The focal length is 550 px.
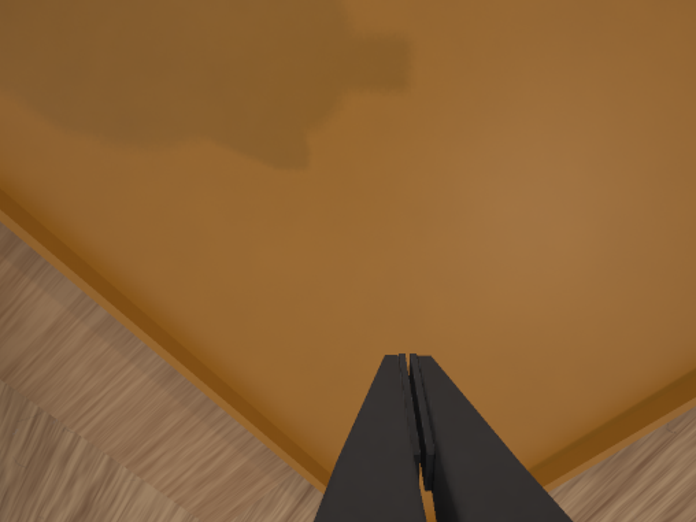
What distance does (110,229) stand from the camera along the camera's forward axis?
0.625 ft

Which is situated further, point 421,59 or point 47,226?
point 47,226

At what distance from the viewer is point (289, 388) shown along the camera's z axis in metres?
0.214

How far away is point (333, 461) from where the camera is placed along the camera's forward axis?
22.7cm

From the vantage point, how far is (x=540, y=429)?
218 millimetres

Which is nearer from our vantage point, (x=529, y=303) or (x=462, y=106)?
(x=462, y=106)

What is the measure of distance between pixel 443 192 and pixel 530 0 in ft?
0.200

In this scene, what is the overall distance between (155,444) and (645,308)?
0.198 metres

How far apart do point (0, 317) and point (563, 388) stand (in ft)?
0.705

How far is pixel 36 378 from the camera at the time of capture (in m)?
0.220

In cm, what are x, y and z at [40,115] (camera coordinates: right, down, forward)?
(-9.8, -4.6, 17.6)

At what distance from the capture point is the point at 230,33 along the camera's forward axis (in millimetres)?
165

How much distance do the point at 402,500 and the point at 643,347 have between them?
16.9 cm

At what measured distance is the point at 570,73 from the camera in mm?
166

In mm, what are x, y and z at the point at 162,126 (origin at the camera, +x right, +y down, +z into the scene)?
(-59, -43, 176)

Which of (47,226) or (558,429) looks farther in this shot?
(558,429)

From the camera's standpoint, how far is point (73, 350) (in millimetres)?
214
